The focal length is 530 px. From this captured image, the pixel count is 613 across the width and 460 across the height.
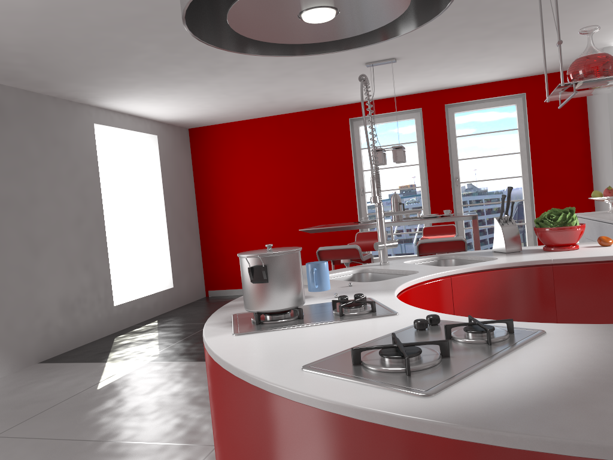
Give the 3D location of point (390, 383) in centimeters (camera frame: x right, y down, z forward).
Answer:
(14, 26, 90)

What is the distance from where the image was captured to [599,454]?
635 mm

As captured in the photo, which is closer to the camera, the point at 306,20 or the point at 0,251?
the point at 306,20

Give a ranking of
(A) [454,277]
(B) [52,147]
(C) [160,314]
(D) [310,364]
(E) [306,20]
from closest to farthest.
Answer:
(D) [310,364], (E) [306,20], (A) [454,277], (B) [52,147], (C) [160,314]

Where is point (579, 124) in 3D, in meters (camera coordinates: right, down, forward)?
(3.40, -1.31, 6.60)

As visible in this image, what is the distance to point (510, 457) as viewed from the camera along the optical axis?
0.69 m

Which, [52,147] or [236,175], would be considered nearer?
[52,147]

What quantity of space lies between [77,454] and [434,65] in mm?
4876

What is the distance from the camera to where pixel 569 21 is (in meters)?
4.61

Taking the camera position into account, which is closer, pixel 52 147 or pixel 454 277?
pixel 454 277

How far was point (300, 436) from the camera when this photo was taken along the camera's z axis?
93 cm

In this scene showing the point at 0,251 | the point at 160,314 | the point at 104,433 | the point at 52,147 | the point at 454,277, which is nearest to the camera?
the point at 454,277

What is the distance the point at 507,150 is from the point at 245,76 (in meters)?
3.66

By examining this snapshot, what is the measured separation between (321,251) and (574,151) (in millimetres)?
3960

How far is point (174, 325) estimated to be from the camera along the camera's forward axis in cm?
617

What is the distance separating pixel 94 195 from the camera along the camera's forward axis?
5.94m

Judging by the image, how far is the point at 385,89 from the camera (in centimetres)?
669

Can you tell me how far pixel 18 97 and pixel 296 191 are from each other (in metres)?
3.78

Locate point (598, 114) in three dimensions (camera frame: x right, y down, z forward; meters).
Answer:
(3.34, -1.31, 6.06)

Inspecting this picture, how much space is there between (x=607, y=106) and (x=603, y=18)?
4.30ft

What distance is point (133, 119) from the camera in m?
6.78

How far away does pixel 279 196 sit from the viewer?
7.78 metres

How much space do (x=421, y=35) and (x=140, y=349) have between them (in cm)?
389
